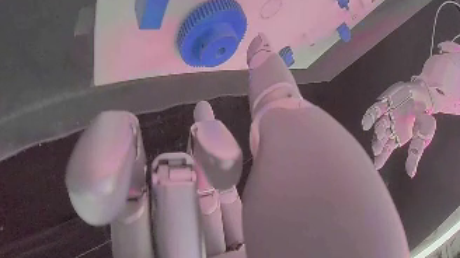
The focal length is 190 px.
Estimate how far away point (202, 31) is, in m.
0.128
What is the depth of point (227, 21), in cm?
13.5
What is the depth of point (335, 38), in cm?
34.2
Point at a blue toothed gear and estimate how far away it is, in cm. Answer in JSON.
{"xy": [215, 28], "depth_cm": 13.0}
